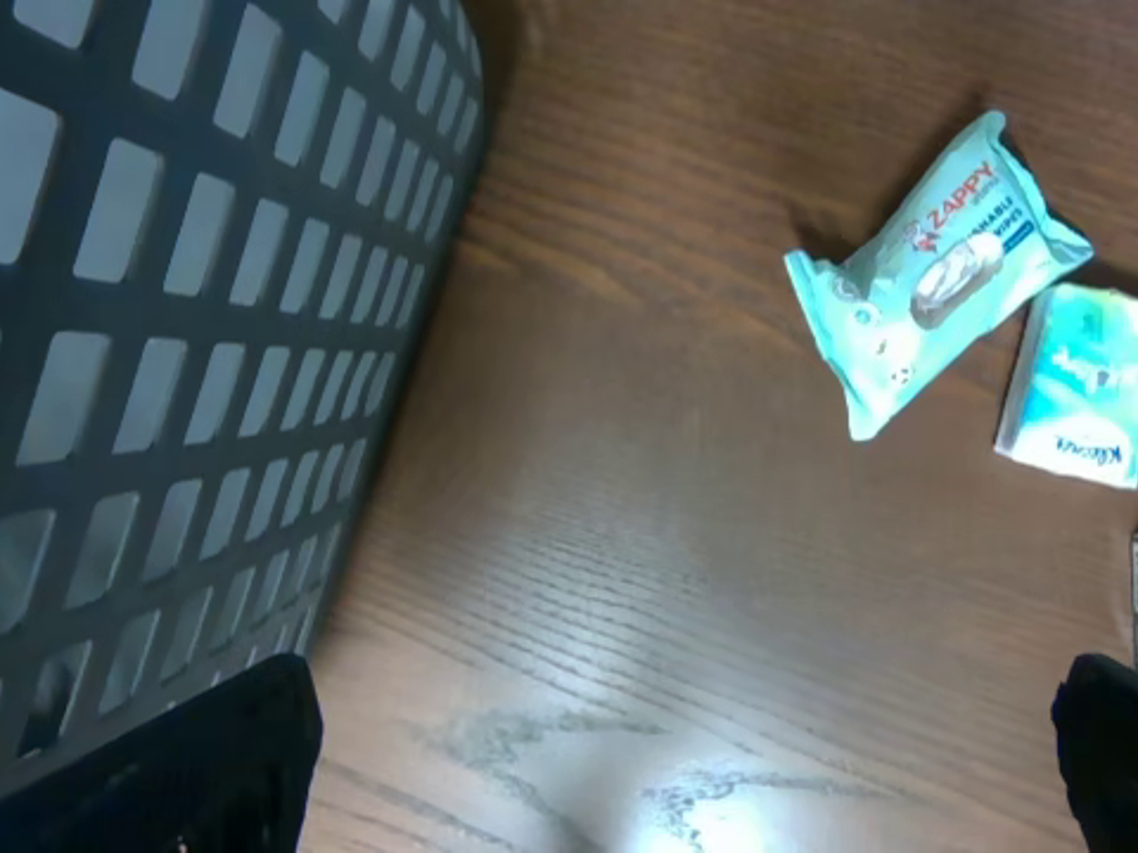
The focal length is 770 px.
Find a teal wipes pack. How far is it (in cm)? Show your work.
Position in the image: (970, 249)
Edges: (821, 352), (1041, 196)
Size in the image = sqrt((1041 - 821)^2 + (352 - 196)^2) = 270 px
Actual size: about 10.4 cm
Distance from the camera = focal length * actual size / size in the image = 770 * 10.4 / 270 = 29.7 cm
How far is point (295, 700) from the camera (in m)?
0.094
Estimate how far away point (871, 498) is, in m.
0.340
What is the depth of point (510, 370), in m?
0.350
